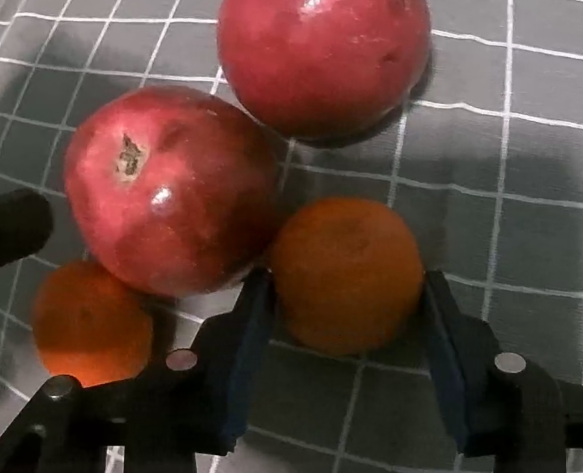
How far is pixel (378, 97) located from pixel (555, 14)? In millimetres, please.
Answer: Just about 100mm.
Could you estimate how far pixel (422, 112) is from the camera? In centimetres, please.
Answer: It's 15cm away.
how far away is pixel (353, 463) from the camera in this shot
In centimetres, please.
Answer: That's 12cm.
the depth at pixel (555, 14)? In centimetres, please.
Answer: It's 13cm away.
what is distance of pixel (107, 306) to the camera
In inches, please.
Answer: 5in.
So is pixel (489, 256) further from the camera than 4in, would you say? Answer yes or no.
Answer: yes
